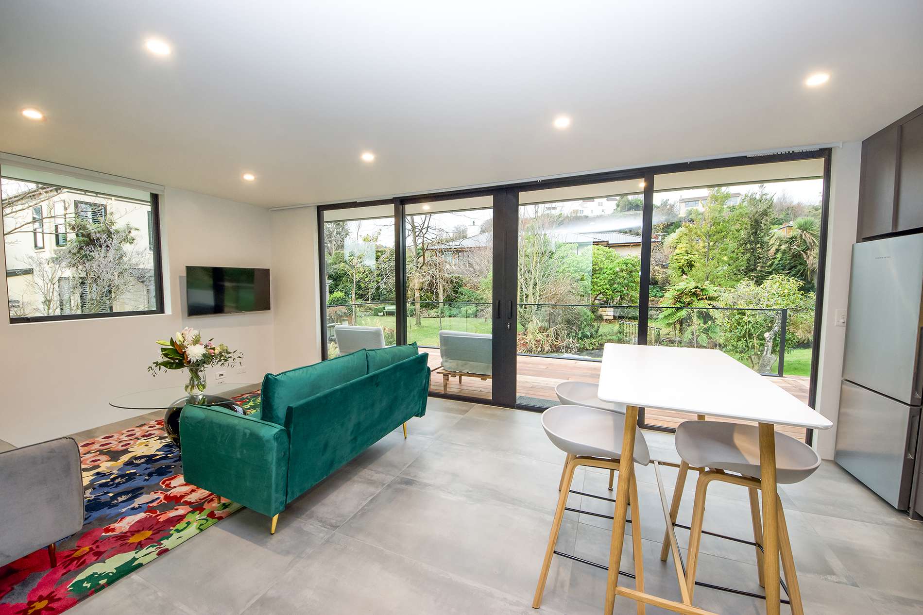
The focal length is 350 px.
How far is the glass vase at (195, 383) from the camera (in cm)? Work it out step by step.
Opposite edges: (197, 367), (193, 403)
Real size ~ 29.0 cm
Size in the image = sqrt((197 - 193)**2 + (403 - 367)**2) = 36 px
Distance = focal length * real size / size in the image = 350 * 29.0 / 36 = 281.9 cm
